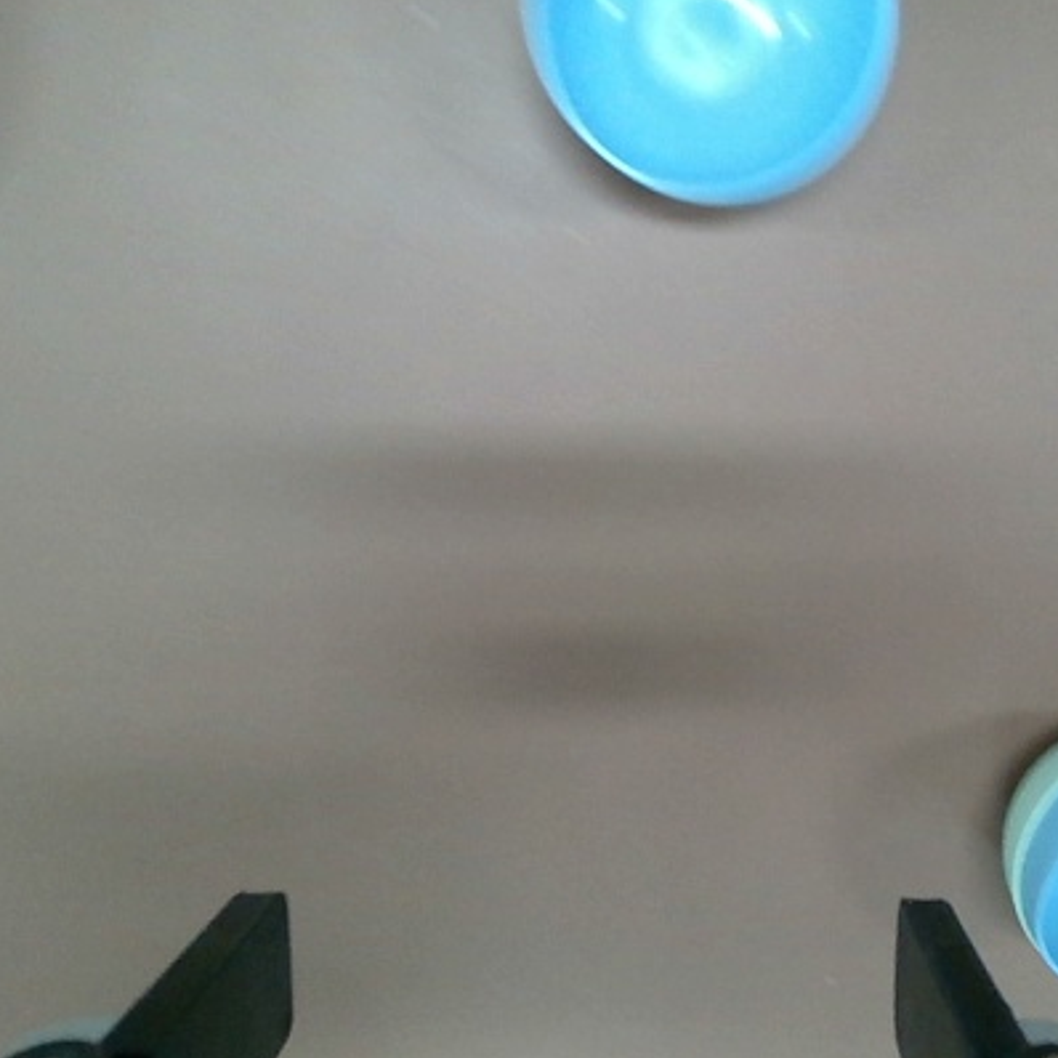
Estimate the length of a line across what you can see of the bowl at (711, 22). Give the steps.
Actual size: about 13.9 cm
Opposite edges: (527, 45), (894, 45)
Apparent size = 894 - 527 = 367 px
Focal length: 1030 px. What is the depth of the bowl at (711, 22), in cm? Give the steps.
Depth = focal length * actual size / apparent size = 1030 * 13.9 / 367 = 39.0 cm
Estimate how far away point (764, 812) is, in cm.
51.2
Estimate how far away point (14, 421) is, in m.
0.426
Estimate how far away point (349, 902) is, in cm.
49.6
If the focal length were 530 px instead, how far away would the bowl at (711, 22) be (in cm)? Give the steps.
Depth = focal length * actual size / apparent size = 530 * 13.9 / 367 = 20.1 cm
